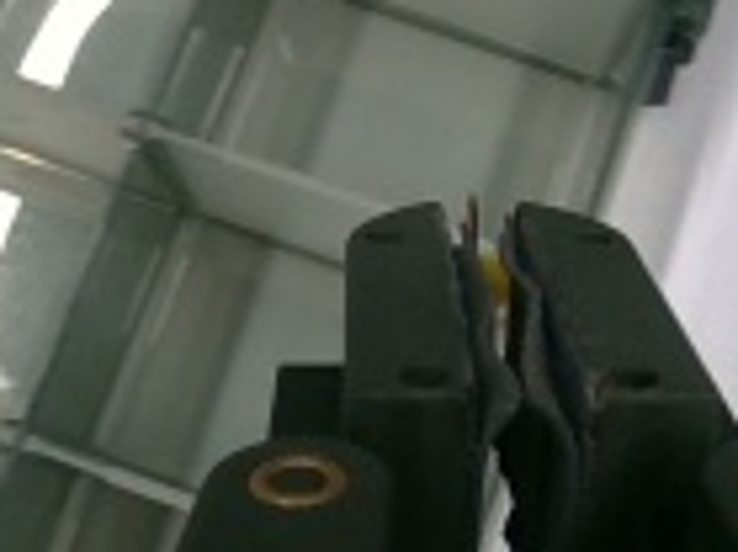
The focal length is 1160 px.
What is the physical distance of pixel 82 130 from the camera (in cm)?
18.4

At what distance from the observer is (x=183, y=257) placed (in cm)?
20.8

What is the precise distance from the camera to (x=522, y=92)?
8.48 inches

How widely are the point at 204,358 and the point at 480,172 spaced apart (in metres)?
0.060

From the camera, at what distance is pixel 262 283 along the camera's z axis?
20.7cm

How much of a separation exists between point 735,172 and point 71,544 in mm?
137

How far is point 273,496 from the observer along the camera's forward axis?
0.238ft

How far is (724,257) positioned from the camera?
209mm

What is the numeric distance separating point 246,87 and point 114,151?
3.7 cm

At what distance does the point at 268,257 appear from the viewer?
8.21 inches

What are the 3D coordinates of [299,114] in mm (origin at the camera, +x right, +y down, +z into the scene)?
(-12, -29, 215)

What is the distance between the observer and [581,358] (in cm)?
8.2

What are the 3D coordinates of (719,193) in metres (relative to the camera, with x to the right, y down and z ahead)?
(0.065, -0.015, 0.212)

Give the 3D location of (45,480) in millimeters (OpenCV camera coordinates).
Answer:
(-50, 32, 180)

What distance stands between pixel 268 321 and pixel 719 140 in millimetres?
90

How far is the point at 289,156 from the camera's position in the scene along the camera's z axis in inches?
8.39
